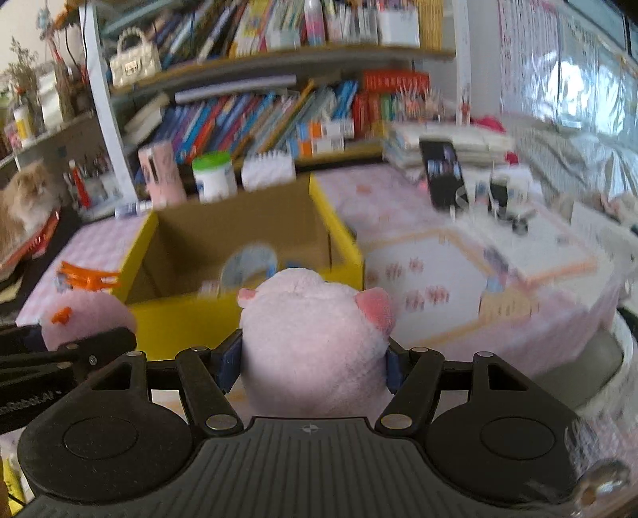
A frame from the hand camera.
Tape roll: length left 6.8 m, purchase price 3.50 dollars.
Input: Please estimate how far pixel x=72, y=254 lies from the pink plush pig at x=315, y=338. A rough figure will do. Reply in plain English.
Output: Going straight from pixel x=72, y=254 to the pink plush pig at x=315, y=338 covers 737 millimetres.
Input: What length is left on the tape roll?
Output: The tape roll has 6.8 m left.
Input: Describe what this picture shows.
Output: A black gripper is in front of a pale pink plush toy, with a cluttered desk and shelves of books behind it.
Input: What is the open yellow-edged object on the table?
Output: It is an open cardboard box with yellow sides.
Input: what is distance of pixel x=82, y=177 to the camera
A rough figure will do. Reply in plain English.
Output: In camera coordinates, pixel x=82, y=177 has a depth of 773 millimetres.
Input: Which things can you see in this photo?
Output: There is a pink plush toy, a yellow box, a roll of tape, an orange clip, a phone, shelves of books, a white container with a green lid, a small white handbag and a cat.
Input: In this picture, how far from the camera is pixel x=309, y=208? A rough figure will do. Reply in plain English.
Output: Pixel x=309, y=208 sits 430 millimetres from the camera.
